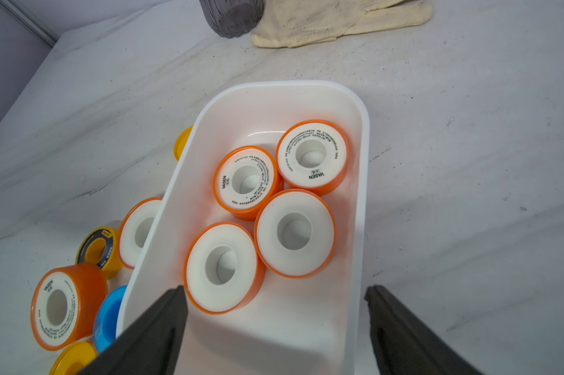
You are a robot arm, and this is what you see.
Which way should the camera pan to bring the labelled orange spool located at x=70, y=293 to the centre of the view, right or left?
left

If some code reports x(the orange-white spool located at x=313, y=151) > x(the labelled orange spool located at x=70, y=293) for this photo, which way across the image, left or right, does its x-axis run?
right

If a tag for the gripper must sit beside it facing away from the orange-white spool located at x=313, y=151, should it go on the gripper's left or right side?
left

